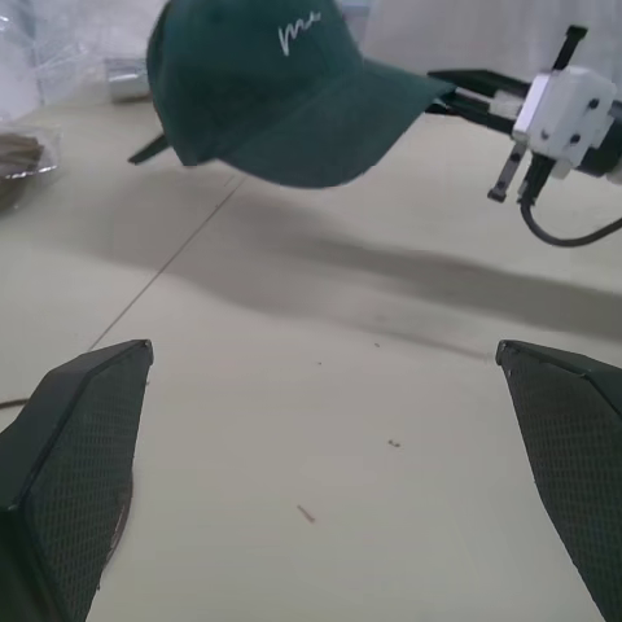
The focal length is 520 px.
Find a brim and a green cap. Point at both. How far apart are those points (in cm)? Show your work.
Brim: at (336, 136), depth ≈ 37.7 cm
Green cap: at (263, 87), depth ≈ 37.3 cm
Offset in the image plane ≈ 6.4 cm
Depth offset = 37.7 − 37.3 = 0.4 cm
Straight-line distance = √(offset in the image plane² + depth offset²) = √(6.4² + 0.4²) = 6.4 cm
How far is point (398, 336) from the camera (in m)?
0.36
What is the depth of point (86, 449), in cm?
7.1
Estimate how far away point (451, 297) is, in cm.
38.9
